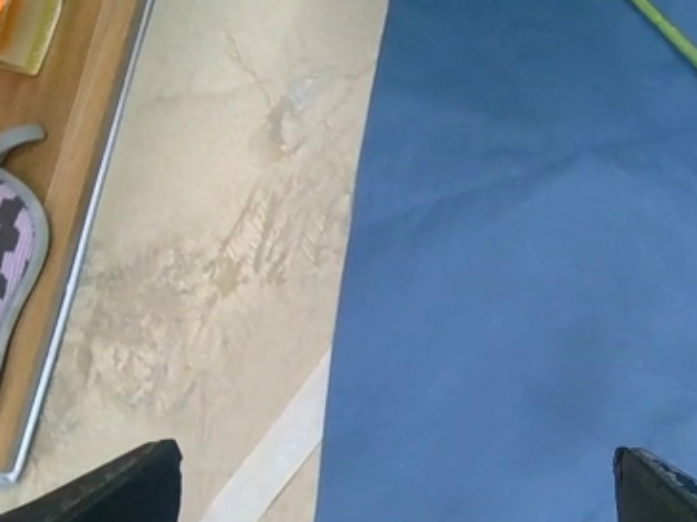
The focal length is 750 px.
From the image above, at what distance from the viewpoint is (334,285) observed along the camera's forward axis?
380mm

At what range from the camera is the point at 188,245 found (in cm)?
40.9

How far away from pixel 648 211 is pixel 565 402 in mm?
96

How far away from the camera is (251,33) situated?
0.418 metres

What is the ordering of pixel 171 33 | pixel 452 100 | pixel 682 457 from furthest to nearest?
pixel 171 33 > pixel 452 100 > pixel 682 457

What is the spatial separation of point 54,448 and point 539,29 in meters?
0.334

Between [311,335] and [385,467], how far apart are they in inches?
2.99

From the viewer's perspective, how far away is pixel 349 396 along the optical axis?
365 mm

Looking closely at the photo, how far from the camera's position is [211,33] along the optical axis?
0.426 m

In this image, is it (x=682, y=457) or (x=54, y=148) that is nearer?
(x=682, y=457)

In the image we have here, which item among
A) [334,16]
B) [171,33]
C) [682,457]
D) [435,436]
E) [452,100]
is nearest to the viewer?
[682,457]

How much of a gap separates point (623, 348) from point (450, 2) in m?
0.193

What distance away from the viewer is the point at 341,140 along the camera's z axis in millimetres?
392

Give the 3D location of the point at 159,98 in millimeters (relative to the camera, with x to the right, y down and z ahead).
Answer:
(-101, -87, 429)

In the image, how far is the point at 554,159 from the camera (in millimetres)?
354

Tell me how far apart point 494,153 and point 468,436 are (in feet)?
0.449

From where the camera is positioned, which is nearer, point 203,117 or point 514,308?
point 514,308

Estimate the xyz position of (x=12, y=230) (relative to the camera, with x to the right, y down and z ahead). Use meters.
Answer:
(-0.171, -0.014, 0.408)

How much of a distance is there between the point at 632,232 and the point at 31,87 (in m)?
0.330

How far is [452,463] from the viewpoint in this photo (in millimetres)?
343

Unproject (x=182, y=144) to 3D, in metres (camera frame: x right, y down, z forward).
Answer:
(-0.087, -0.061, 0.420)

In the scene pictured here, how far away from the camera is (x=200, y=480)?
384 mm

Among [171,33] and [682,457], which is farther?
[171,33]
